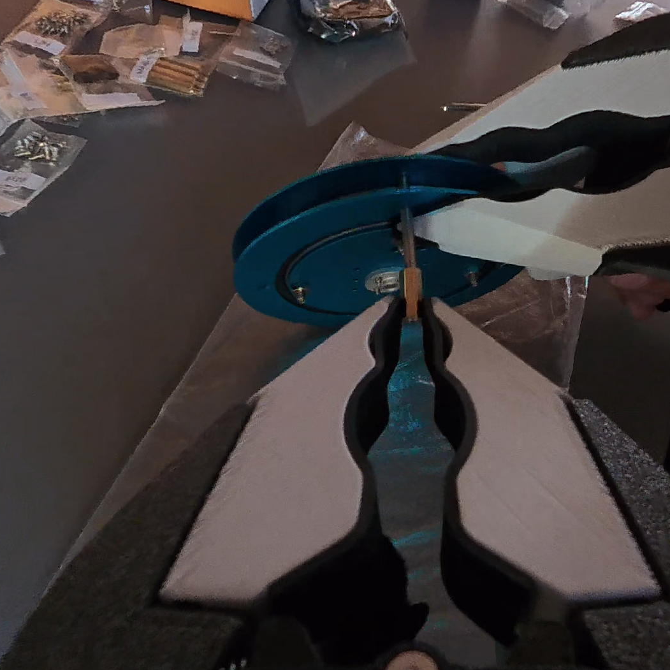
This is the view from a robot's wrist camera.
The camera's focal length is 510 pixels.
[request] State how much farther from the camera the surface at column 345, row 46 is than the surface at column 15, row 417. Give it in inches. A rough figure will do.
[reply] Approx. 5 inches.
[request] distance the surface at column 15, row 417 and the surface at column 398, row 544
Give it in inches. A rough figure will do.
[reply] Approx. 7 inches.
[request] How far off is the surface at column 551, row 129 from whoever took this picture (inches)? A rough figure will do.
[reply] Approx. 6 inches.
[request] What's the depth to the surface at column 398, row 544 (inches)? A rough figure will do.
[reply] Approx. 8 inches.
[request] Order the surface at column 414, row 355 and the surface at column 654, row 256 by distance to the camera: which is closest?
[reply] The surface at column 654, row 256.
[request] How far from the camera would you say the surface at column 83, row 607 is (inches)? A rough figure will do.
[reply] Approx. 3 inches.
